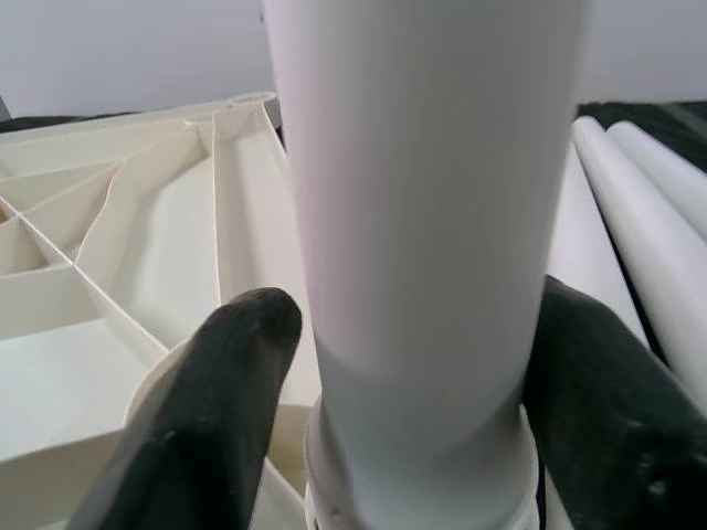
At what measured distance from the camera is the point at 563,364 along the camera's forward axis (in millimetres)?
66

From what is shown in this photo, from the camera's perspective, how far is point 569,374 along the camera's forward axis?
0.212ft

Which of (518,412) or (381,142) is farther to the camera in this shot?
(518,412)

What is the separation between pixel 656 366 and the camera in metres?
0.06

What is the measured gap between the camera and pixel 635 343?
2.53 inches

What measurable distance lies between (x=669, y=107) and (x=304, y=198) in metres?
0.57

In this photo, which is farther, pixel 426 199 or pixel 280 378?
pixel 280 378

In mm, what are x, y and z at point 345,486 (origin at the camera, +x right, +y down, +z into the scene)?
(-2, 40, 78)

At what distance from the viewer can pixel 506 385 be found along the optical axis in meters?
0.07

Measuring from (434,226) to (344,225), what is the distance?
0.01m

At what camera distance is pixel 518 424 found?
0.07 meters

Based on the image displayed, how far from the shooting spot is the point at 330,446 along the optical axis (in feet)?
0.26

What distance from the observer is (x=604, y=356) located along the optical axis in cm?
6.3

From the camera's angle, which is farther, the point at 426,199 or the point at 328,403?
the point at 328,403

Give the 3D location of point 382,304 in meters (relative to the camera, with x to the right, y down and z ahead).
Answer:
(0.004, 0.006, 0.060)

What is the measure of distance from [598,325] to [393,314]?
0.106 ft

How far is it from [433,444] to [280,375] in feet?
0.10

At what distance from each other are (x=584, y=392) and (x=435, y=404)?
0.068ft

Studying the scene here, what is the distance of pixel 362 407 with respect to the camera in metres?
0.07

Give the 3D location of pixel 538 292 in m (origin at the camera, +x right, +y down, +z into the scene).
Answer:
(0.026, 0.005, 0.064)

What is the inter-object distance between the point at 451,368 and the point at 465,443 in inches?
0.61
